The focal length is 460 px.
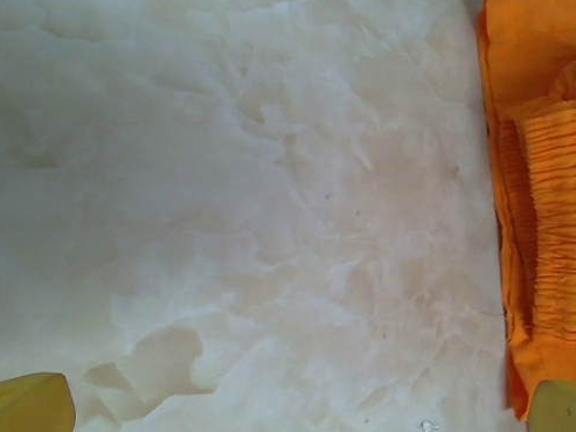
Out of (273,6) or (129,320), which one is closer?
(129,320)

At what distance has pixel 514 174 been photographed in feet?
1.04

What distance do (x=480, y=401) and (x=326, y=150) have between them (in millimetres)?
185

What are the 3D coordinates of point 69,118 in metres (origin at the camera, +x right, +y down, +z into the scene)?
(-0.070, -0.031, 0.150)

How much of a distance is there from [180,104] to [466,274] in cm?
20.3

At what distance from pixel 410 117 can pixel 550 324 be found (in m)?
0.16

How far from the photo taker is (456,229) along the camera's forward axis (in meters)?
0.28

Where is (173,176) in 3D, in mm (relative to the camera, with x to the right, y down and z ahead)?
(-42, -14, 170)

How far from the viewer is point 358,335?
0.22m

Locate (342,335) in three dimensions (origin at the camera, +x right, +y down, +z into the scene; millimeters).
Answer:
(26, 56, 211)

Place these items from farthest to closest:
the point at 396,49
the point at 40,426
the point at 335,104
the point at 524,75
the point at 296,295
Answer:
1. the point at 524,75
2. the point at 396,49
3. the point at 335,104
4. the point at 296,295
5. the point at 40,426

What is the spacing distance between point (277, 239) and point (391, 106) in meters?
0.11

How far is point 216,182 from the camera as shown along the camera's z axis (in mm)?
181

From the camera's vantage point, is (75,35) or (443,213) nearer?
(75,35)

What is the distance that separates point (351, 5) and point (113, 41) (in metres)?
0.14

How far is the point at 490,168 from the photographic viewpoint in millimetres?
322

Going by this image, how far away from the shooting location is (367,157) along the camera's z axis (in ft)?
0.79

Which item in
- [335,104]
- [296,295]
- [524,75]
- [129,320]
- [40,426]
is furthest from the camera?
[524,75]

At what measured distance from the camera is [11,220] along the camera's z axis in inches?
5.32

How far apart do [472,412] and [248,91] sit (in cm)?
22.5

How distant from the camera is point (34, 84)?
0.14 metres

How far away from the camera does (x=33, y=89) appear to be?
14.4 cm

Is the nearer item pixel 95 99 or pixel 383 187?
pixel 95 99
